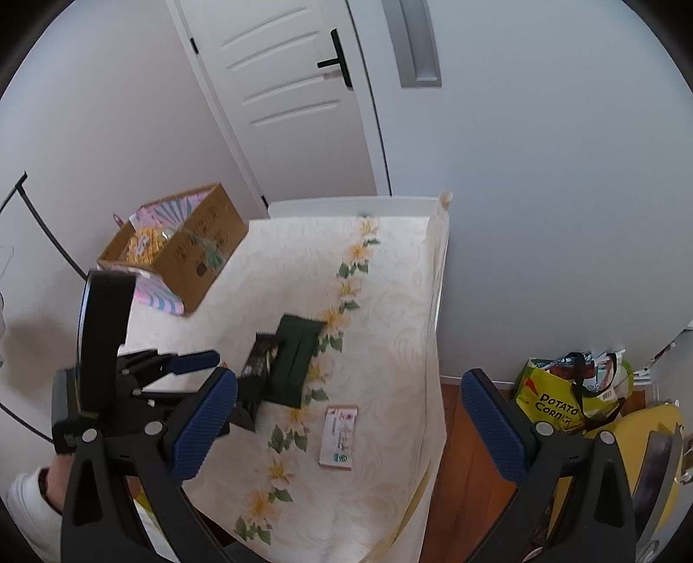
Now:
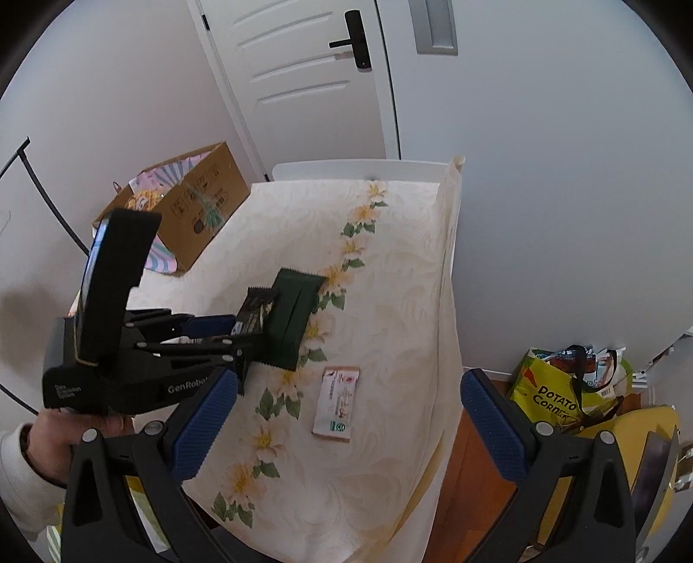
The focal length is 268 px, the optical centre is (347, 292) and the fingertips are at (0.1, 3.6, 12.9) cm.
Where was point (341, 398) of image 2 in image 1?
[342, 433]
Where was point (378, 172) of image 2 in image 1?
[370, 208]
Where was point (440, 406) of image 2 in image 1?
[427, 441]
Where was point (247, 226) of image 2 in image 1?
[247, 267]
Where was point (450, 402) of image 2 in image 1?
[435, 436]
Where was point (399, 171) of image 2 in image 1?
[390, 207]
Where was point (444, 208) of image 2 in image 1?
[432, 246]
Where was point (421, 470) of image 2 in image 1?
[412, 493]
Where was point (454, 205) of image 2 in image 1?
[442, 244]
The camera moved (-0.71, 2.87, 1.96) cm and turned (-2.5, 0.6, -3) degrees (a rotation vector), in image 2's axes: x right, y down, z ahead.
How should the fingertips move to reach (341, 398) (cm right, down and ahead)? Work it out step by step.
Match in image 1: (342, 433)
Lens distortion: too large to triangulate
Depth by eye: about 17.5 cm
Right of the camera: about -0.5 cm
Down from the camera: about 7.3 cm
From the fingertips = (right, down, depth) - fingertips = (-0.5, 7.3, 17.5) - (0.1, 3.6, 12.9) = (-0.6, 3.7, 4.6) cm
If I closed now, would that point be between the fingertips? no
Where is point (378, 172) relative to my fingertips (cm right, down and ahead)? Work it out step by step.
Match in image 1: (370, 208)
Lens distortion: too large to triangulate
Depth by eye: about 30.2 cm
Right of the camera: about 3.8 cm
Down from the camera: about -14.8 cm
From the fingertips = (right, down, depth) - fingertips = (3.8, -14.8, 30.2) - (0.1, 3.6, 12.9) = (3.7, -18.4, 17.3) cm
If I closed now, would that point be between the fingertips? no
